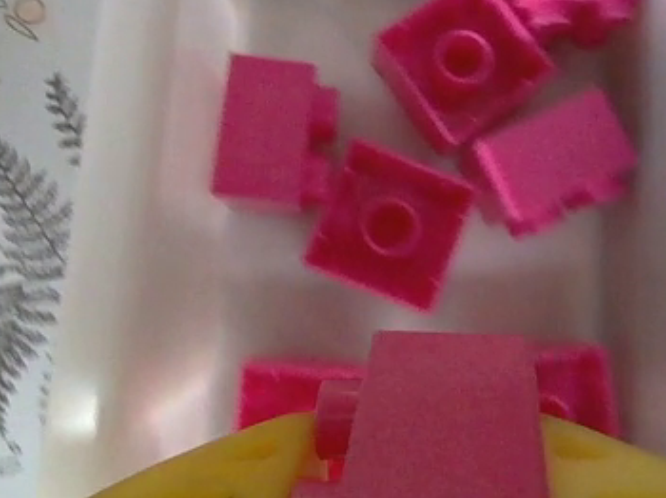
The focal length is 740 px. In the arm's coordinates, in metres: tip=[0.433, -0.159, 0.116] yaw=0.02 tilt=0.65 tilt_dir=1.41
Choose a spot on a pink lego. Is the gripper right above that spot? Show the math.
Pink lego: at (436, 468)
Spot straight below the gripper: (422, 454)
Offset right in the picture ≈ -0.002 m
Offset up in the picture ≈ 0.003 m
Picture right, in the arm's axes = (cos(yaw), sin(yaw)) = (cos(0.02), sin(0.02)) = (1.000, 0.020)
Picture up, in the arm's axes = (-sin(yaw), cos(yaw)) = (-0.020, 1.000)
Move = offset right × picture right + offset up × picture up = -0.002 × (1.000, 0.020) + 0.003 × (-0.020, 1.000) = (-0.002, 0.003) m
Target = tip + move = (0.433, -0.159) + (-0.002, 0.003) = (0.431, -0.156) m
Distance to move = √((-0.002)² + 0.003²) = 0.004 m
Lined up (within 0.02 m)? 0.004 < 0.02, so yes
